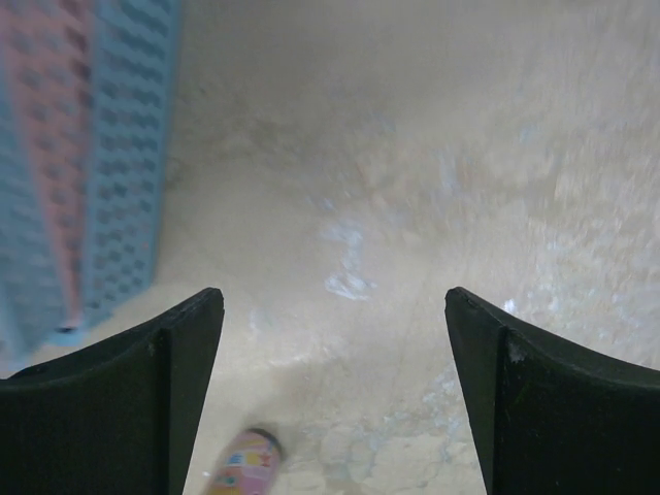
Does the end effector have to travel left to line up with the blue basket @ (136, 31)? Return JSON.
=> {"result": true}
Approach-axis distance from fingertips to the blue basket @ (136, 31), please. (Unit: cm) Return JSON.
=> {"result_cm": 16.8}
